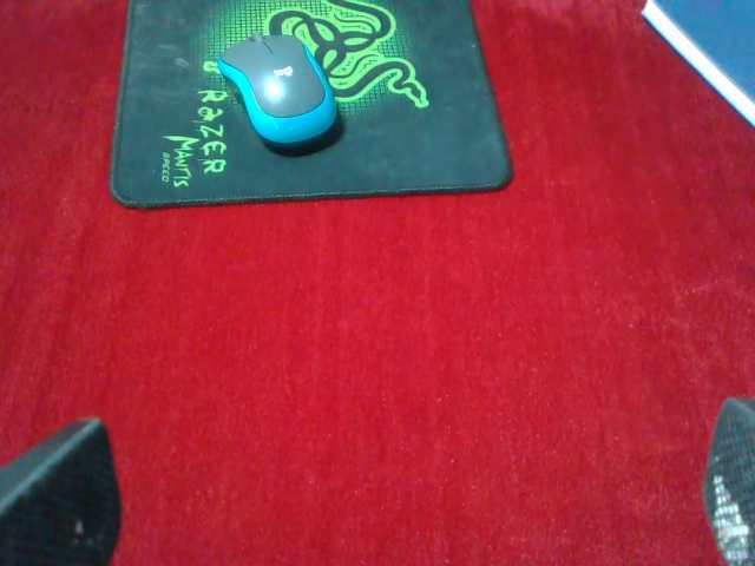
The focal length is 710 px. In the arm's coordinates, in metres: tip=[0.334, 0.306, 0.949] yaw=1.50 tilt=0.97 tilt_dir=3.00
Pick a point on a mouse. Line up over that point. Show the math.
Mouse: pixel (280, 89)
Going straight down, the gripper lands: below the image
Offset right in the image ≈ -0.046 m
Offset up in the image ≈ 0.290 m
Image right, in the arm's axes = (cos(yaw), sin(yaw)) = (cos(1.50), sin(1.50)) = (0.071, 0.997)
Image up, in the arm's axes = (-sin(yaw), cos(yaw)) = (-0.997, 0.071)
Move = offset right × image right + offset up × image up = -0.046 × (0.071, 0.997) + 0.290 × (-0.997, 0.071) = (-0.292, -0.025) m
New position = tip + move = (0.334, 0.306) + (-0.292, -0.025) = (0.042, 0.281) m
Distance to move = √((-0.292)² + (-0.025)²) = 0.293 m
Lined up to begin with (within 0.02 m)? 0.293 ≥ 0.02, so no
